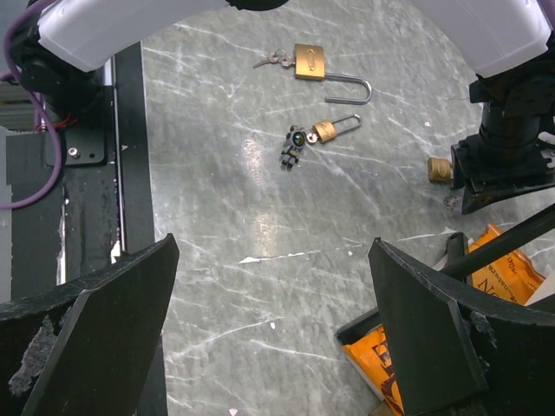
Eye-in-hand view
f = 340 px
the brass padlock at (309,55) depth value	530 mm
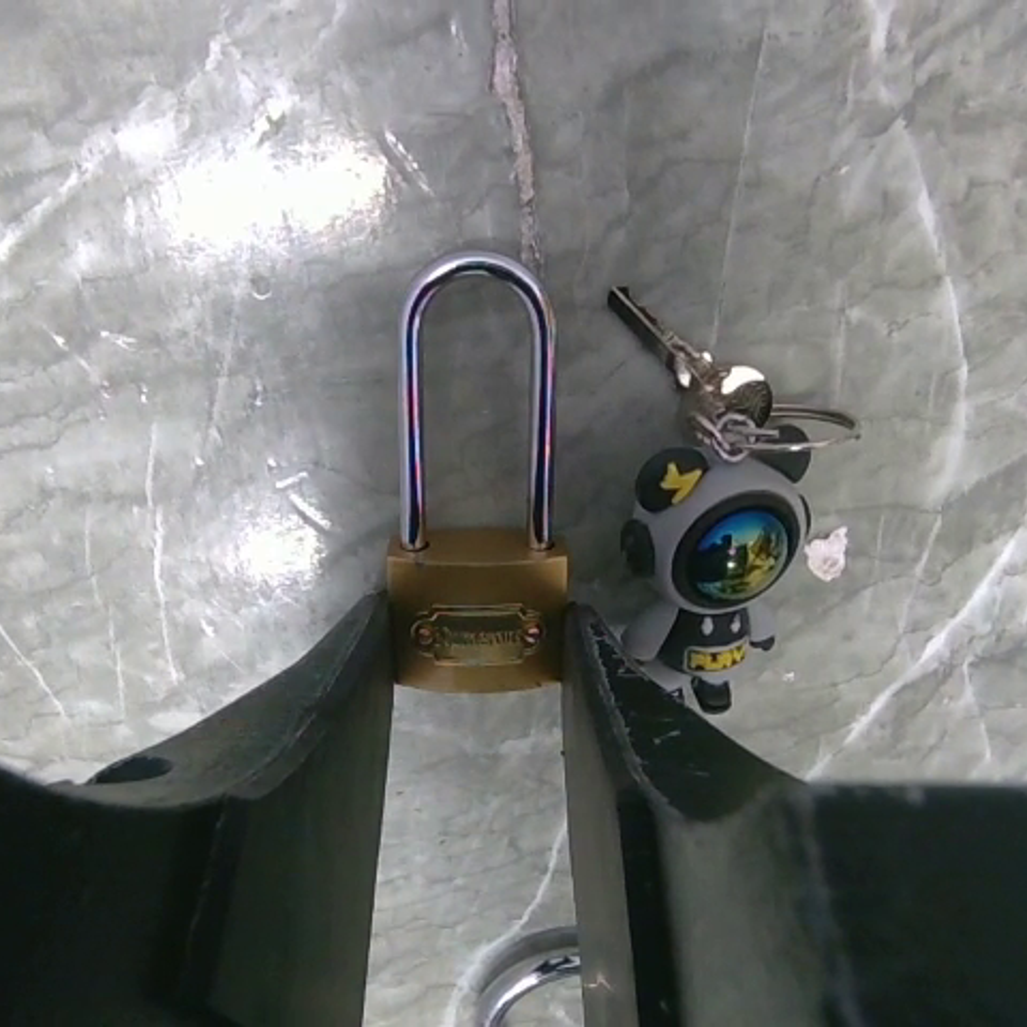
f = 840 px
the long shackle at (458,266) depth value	125 mm
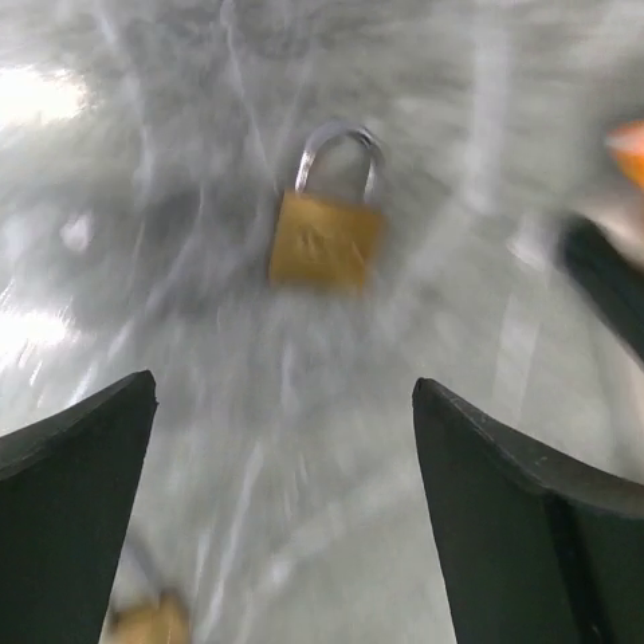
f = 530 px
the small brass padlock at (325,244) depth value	182 mm
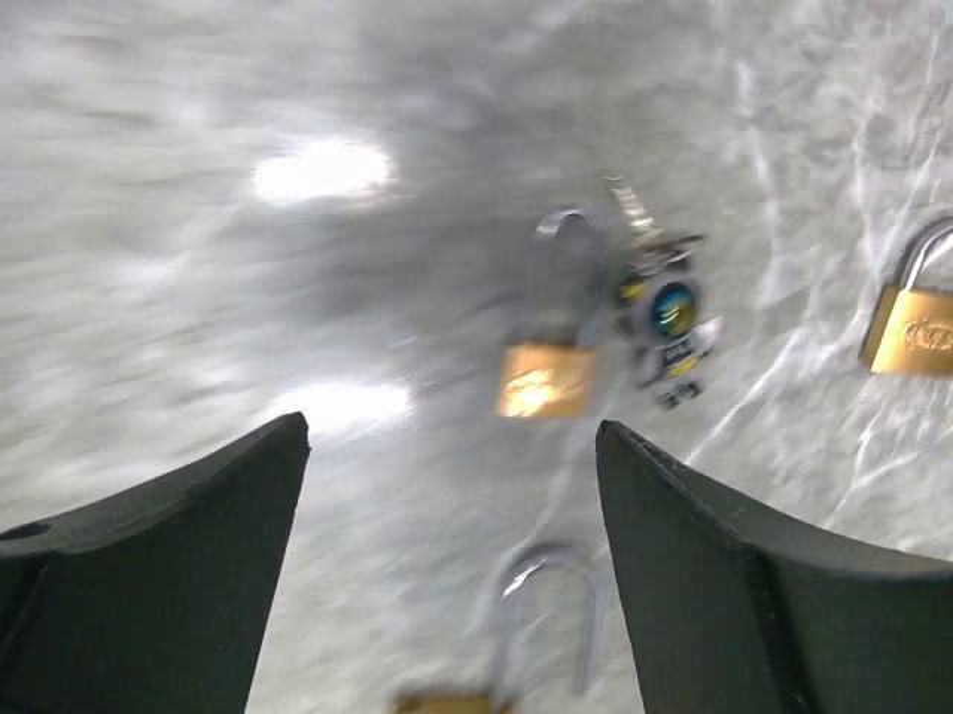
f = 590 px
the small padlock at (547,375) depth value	206 mm
